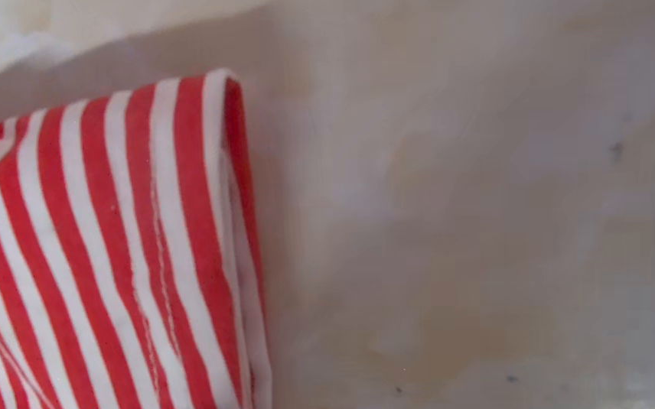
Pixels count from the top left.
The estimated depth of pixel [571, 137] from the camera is 88 mm.
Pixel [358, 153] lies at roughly 94 mm from the camera.
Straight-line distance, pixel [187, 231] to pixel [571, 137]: 59 mm.
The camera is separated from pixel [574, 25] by 85 mm.
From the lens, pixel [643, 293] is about 90 mm away.
